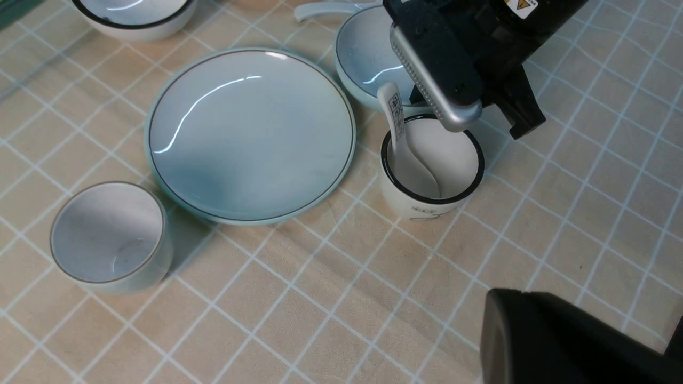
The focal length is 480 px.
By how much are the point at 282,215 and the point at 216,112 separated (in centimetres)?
12.5

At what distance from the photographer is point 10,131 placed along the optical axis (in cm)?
42.3

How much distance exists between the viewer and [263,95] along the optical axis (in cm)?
45.5

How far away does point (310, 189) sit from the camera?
40.8 centimetres

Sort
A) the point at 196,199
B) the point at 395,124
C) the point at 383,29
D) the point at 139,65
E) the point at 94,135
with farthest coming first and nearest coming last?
the point at 383,29
the point at 139,65
the point at 94,135
the point at 196,199
the point at 395,124

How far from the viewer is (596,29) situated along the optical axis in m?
0.536

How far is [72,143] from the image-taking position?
42.3 cm

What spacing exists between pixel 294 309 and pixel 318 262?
0.043 meters

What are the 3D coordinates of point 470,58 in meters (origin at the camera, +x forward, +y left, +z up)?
(0.314, -0.083, 0.091)

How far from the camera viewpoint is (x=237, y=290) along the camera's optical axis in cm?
38.0

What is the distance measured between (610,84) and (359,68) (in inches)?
10.32

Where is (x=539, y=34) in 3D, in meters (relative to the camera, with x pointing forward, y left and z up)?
(0.318, -0.128, 0.107)

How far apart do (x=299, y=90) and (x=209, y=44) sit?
0.109 metres

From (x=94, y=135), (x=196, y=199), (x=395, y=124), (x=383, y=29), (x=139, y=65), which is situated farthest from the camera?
(x=383, y=29)

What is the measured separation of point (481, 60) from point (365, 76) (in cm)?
17.2

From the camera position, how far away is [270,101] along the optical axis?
0.453 meters

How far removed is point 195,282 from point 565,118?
0.379 meters

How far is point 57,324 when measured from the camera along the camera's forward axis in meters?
0.359

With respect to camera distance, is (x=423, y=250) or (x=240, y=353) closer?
(x=240, y=353)

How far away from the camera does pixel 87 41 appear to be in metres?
0.471

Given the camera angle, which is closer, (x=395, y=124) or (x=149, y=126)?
(x=395, y=124)

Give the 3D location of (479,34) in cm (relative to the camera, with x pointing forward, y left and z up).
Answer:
(32.1, -9.0, 10.8)

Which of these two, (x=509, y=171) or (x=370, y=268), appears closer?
(x=370, y=268)
